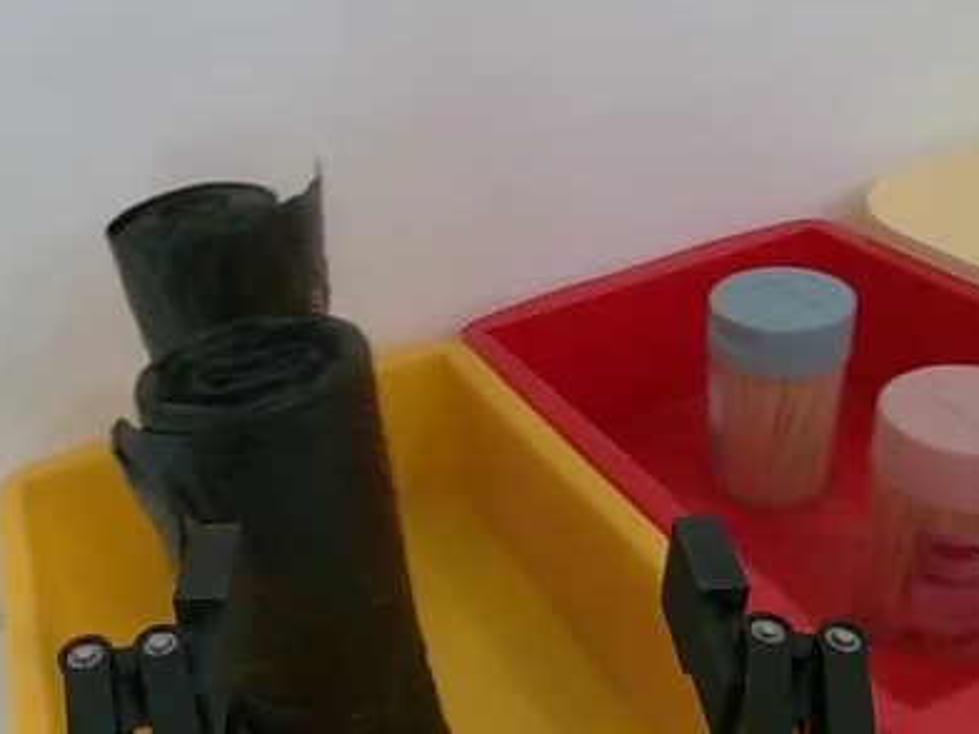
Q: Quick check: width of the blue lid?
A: 4.8 centimeters
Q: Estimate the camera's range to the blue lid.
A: 34.6 centimeters
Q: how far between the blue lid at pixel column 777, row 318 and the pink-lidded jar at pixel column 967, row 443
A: 9.0 centimeters
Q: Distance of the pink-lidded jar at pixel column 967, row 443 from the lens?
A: 27.3 centimeters
